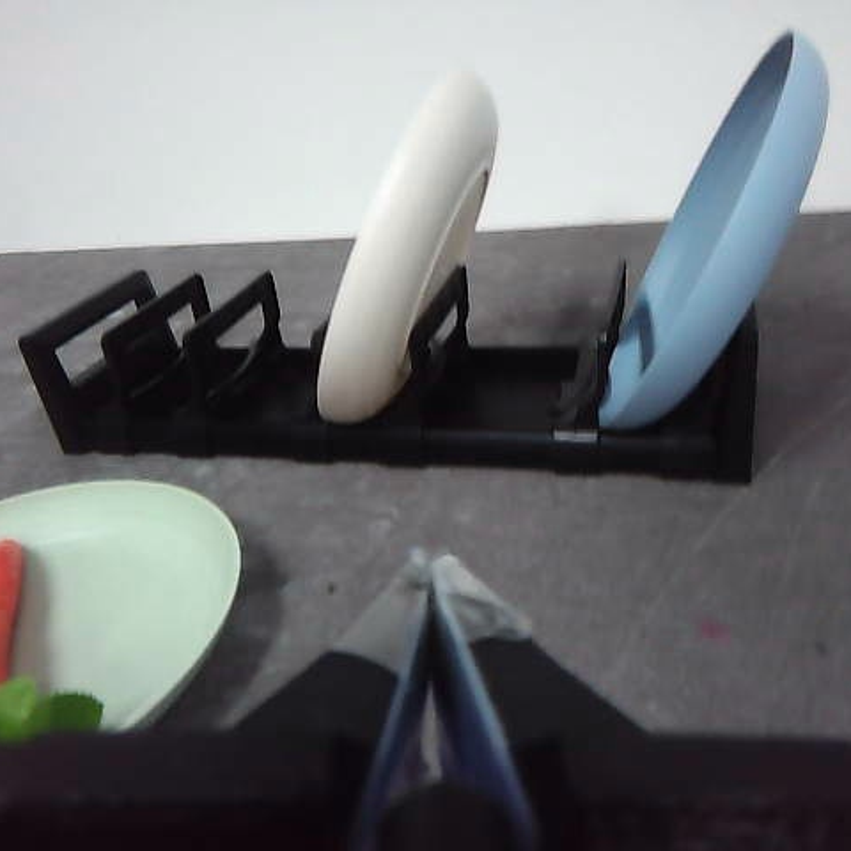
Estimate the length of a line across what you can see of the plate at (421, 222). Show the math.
Actual size ≈ 17.7 cm
Opposite edges: (335, 421), (482, 83)
Size in the image = √((482 − 335)² + (421 − 83)²) = 369 px
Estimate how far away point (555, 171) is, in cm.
74.4
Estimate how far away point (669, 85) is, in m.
0.68
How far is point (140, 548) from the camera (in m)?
0.39
